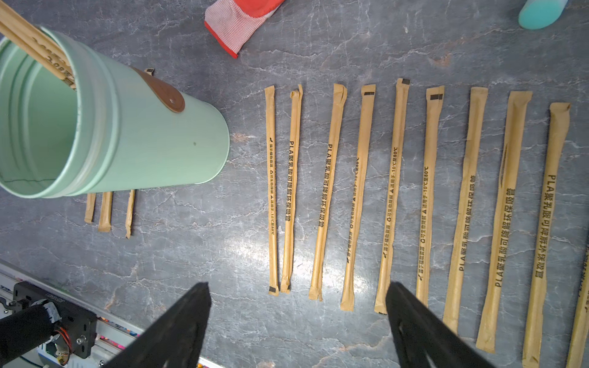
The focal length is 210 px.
### Approach-axis distance from fingertips to the mint-green cup, please.
6.3 centimetres

### how far should the hand go to the side and up or down to be in front of the mint-green cup
12.6 centimetres to the left and 5.1 centimetres up

